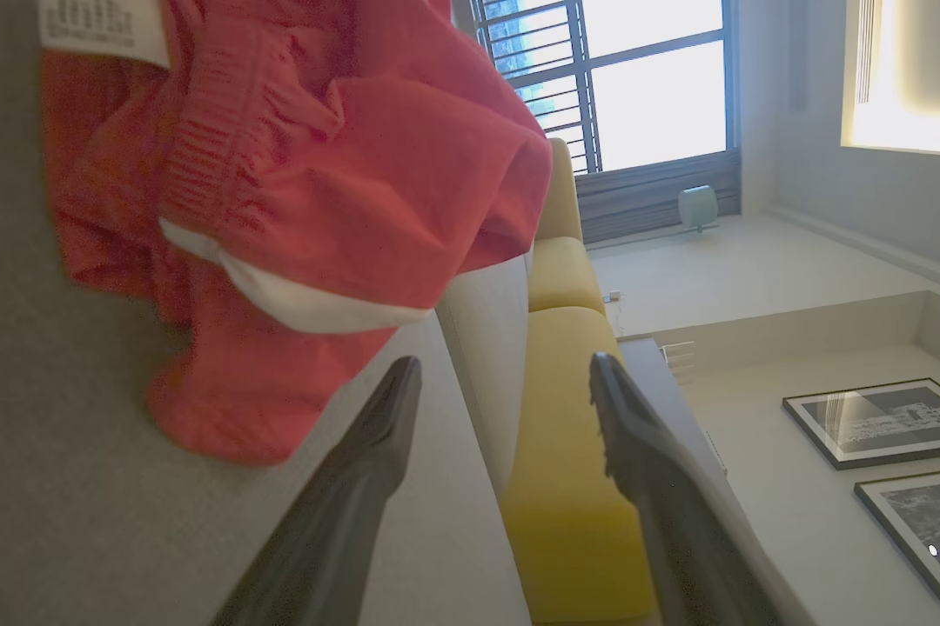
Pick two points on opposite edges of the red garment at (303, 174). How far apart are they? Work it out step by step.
Real size ~ 15.7 cm
Endpoints: (106, 290), (491, 64)
Apparent size = sqrt((491 - 106)**2 + (290 - 64)**2) = 446 px
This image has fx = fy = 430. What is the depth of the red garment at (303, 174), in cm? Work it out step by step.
Depth = focal length * real size / apparent size = 430 * 15.7 / 446 = 15.1 cm
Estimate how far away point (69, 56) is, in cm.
12.3
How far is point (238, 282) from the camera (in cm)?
12.9
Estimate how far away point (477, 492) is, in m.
0.44
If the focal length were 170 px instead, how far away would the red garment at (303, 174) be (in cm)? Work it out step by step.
Depth = focal length * real size / apparent size = 170 * 15.7 / 446 = 6.0 cm
